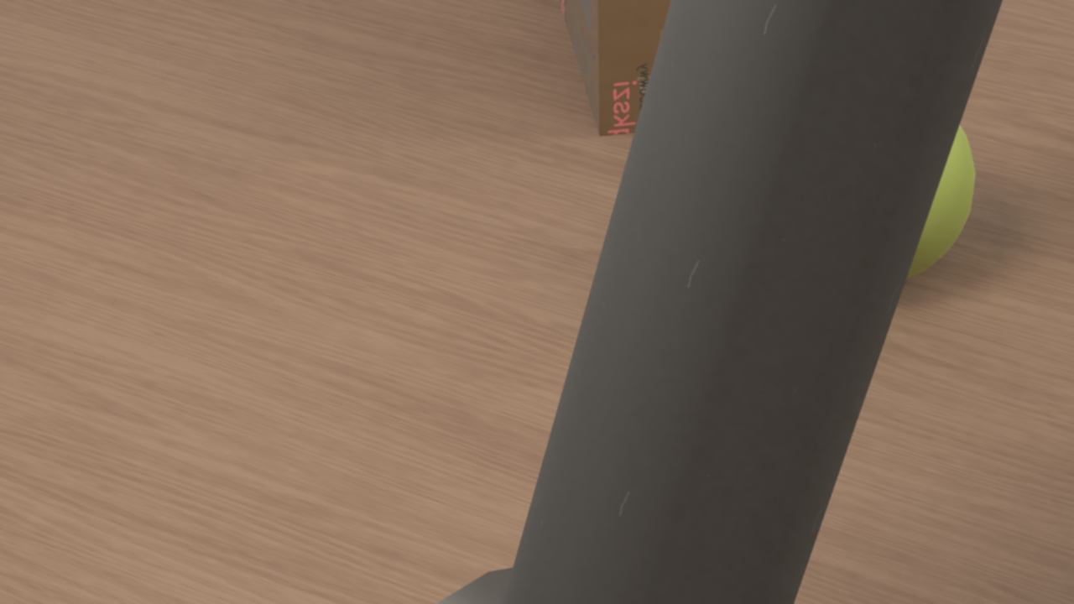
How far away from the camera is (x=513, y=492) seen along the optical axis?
2.576ft

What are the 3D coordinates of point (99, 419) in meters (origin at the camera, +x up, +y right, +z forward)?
(-0.043, -0.159, 0.821)

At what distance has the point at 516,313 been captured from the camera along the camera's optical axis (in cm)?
86.3

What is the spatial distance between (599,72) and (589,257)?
0.293ft

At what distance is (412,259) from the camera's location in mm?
891

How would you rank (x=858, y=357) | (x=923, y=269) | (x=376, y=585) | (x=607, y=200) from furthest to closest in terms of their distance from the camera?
(x=607, y=200)
(x=923, y=269)
(x=376, y=585)
(x=858, y=357)

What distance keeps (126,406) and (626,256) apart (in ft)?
1.41

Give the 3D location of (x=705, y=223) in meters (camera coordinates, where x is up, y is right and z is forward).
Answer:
(0.014, 0.031, 0.416)

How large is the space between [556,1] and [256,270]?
232 mm

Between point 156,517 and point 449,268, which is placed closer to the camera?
point 156,517

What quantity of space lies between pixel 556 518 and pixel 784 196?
8.8 cm

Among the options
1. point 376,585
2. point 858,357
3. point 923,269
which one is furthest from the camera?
point 923,269

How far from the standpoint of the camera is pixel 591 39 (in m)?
0.94

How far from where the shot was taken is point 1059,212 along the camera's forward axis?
2.966 feet

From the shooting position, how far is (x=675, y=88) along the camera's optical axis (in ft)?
1.37

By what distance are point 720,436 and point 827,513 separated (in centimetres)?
35.1

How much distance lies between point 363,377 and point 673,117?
0.43m

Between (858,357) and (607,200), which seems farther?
(607,200)

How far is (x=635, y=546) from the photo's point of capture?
1.456ft

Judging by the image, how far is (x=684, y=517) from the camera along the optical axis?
43.8 cm

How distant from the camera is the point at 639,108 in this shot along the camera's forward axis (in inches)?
37.31

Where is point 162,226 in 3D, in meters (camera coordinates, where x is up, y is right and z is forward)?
(0.030, -0.151, 0.912)
